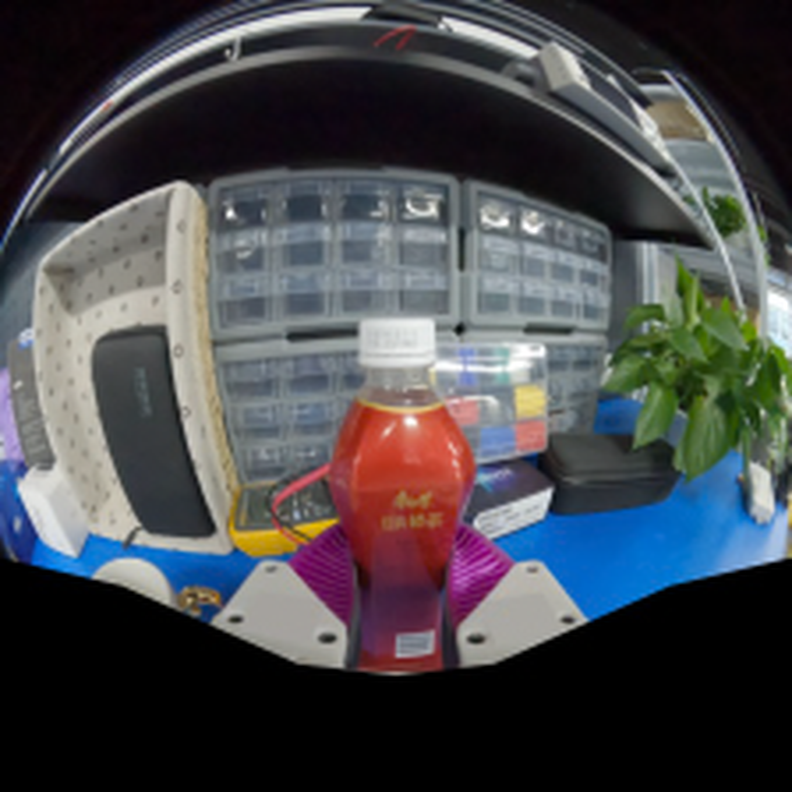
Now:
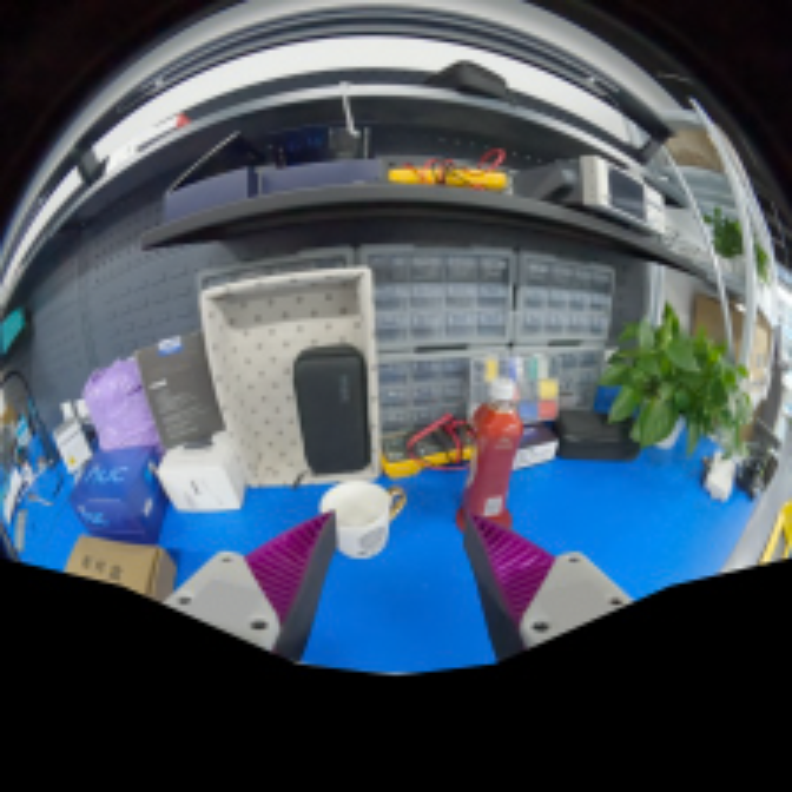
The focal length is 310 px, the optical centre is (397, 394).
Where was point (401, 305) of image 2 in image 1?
[266, 262]
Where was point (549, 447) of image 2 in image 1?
[539, 499]
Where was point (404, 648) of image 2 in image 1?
out of view
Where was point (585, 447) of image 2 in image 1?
[594, 492]
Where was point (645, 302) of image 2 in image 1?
[638, 295]
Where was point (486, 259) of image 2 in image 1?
[409, 187]
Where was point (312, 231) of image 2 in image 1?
hidden
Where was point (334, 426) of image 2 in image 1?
[142, 458]
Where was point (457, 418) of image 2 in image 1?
hidden
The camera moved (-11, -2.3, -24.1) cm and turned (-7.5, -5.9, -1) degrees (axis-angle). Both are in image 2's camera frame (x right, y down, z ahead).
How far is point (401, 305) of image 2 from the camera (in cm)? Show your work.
Same point in image 1: (266, 262)
Lens distortion: too large to triangulate
Estimated depth ≈ 50.5 cm
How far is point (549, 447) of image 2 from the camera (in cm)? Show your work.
Same point in image 1: (539, 499)
Lens distortion: too large to triangulate
Estimated depth ≈ 51.8 cm
